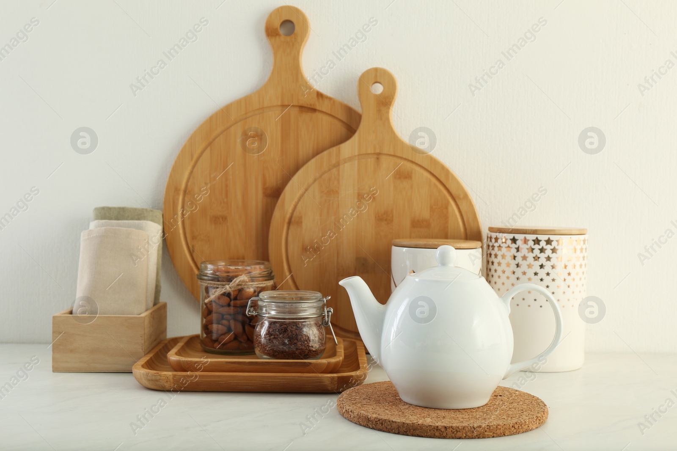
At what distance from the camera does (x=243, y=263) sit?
3.03 feet

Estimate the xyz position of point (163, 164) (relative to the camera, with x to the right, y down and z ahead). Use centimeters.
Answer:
(-34, -12, 105)

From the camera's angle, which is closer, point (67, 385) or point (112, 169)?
point (67, 385)

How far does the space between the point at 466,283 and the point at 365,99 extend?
1.49 feet

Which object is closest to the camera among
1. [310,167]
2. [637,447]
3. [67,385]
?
[637,447]

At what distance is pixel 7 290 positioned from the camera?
106 cm

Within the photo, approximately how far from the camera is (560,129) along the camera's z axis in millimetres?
1018

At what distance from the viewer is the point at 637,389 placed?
812mm

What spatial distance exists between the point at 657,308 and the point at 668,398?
0.31m

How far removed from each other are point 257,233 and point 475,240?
0.41m

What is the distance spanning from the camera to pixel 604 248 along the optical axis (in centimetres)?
103

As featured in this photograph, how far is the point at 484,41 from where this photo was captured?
102 cm

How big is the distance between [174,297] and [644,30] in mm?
1030

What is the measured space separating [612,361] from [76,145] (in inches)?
42.8

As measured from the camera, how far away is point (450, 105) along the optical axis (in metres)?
1.02

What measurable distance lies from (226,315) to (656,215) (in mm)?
813

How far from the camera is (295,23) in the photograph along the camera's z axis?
3.29 ft

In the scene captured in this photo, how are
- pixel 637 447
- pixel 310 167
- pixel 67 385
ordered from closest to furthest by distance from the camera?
1. pixel 637 447
2. pixel 67 385
3. pixel 310 167

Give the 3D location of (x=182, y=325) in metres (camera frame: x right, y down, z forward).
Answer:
(-0.31, 0.20, 1.06)

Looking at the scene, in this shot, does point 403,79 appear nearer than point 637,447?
No

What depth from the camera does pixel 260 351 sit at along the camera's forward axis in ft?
2.64

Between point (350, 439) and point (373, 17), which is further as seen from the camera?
point (373, 17)

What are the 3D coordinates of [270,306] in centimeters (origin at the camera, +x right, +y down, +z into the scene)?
(-10, 12, 79)
